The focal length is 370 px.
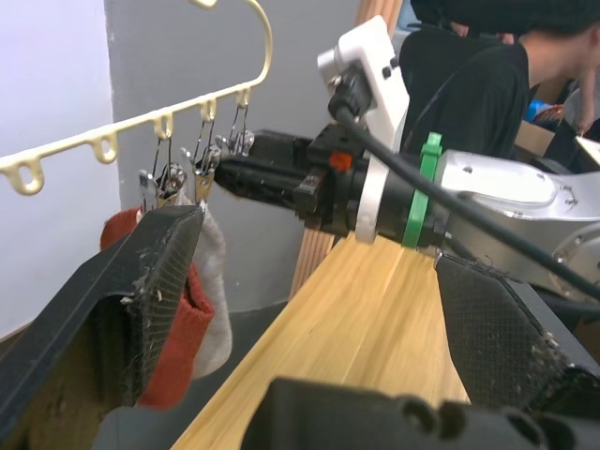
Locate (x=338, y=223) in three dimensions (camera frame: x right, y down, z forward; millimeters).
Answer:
(23, 0, 221)

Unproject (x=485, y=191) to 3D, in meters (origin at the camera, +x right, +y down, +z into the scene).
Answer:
(0.098, -0.017, 0.194)

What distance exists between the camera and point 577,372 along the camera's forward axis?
0.061 m

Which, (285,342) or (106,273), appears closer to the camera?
(106,273)

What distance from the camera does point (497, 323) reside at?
0.078 metres

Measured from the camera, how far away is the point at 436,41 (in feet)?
2.852

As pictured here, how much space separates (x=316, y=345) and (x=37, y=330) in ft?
1.198

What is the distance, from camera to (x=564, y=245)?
0.629 ft

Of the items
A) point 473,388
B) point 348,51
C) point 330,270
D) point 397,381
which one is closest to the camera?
point 473,388

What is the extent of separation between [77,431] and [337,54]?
167 mm

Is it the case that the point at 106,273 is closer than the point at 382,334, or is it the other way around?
the point at 106,273

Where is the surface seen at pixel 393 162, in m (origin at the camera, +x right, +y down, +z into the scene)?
(0.041, -0.027, 0.161)

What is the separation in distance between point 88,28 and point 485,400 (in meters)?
1.032

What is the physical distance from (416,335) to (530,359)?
0.369 meters

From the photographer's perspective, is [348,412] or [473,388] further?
[473,388]

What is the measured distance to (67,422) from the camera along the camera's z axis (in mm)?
61

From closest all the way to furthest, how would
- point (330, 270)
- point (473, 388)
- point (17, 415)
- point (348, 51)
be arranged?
point (17, 415)
point (473, 388)
point (348, 51)
point (330, 270)

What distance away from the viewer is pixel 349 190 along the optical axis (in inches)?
8.19

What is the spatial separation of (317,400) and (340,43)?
15.9 cm

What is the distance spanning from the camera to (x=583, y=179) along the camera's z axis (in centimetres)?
20.6

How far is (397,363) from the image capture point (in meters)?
0.381

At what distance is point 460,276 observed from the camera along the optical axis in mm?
96
